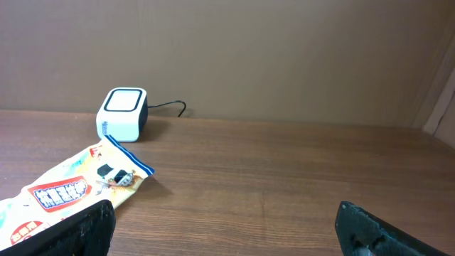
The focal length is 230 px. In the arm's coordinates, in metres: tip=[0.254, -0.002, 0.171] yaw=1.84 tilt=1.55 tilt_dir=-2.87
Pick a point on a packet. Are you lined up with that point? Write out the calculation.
Packet: at (103, 173)
Going straight down, the gripper lands: below the picture
Offset right in the picture ≈ -0.175 m
Offset up in the picture ≈ 0.201 m
Picture right, in the arm's axes = (cos(yaw), sin(yaw)) = (cos(1.84), sin(1.84)) = (-0.266, 0.964)
Picture up, in the arm's axes = (-sin(yaw), cos(yaw)) = (-0.964, -0.266)
Move = offset right × picture right + offset up × picture up = -0.175 × (-0.266, 0.964) + 0.201 × (-0.964, -0.266) = (-0.147, -0.222) m
Goal = tip + move = (0.254, -0.002) + (-0.147, -0.222) = (0.107, -0.224) m
Length of the move = √((-0.147)² + (-0.222)²) = 0.266 m
Lined up (within 0.02 m)? 0.266 ≥ 0.02, so no
